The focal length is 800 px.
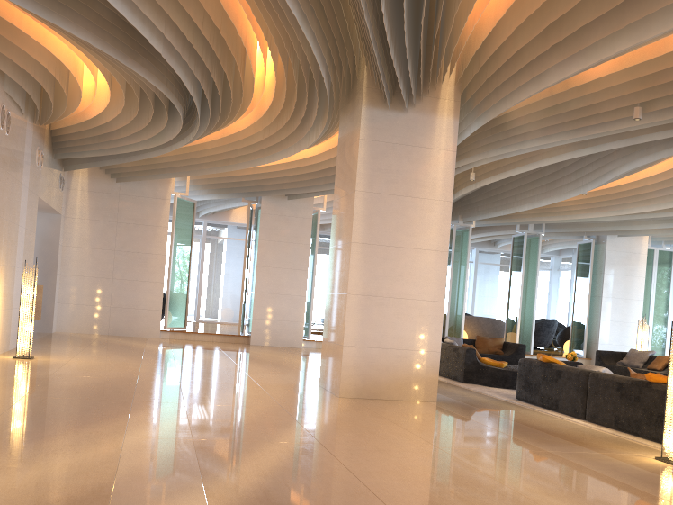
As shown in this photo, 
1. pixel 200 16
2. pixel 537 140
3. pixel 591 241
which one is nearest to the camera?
pixel 200 16

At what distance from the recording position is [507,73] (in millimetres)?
8625

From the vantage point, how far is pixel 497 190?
17.7 meters

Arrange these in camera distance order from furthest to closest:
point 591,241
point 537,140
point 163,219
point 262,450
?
point 591,241 → point 163,219 → point 537,140 → point 262,450

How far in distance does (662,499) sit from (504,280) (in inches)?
938

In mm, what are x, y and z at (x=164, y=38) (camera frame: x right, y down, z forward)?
(-1753, -2176, 8399)

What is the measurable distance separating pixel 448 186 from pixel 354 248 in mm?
1431

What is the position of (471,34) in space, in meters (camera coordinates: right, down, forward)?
(1.50, -2.42, 9.03)

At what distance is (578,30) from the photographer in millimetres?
7354

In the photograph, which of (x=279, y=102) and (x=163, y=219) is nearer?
(x=279, y=102)

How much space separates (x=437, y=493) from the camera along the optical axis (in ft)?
15.8

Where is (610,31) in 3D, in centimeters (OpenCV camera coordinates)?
(232, -187, 683)

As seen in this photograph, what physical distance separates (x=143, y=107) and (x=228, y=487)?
9556 mm

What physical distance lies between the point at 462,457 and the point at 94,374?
5.60 metres

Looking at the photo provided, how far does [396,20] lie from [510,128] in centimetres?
384

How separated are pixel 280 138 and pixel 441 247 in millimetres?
4256

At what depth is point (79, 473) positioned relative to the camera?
15.4ft

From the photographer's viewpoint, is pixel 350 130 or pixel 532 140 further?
pixel 532 140

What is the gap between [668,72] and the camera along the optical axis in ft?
27.9

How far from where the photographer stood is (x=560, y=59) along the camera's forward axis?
301 inches

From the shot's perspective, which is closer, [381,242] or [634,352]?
[381,242]

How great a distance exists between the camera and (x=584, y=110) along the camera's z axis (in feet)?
32.5

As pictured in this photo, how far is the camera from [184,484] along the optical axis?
459 cm
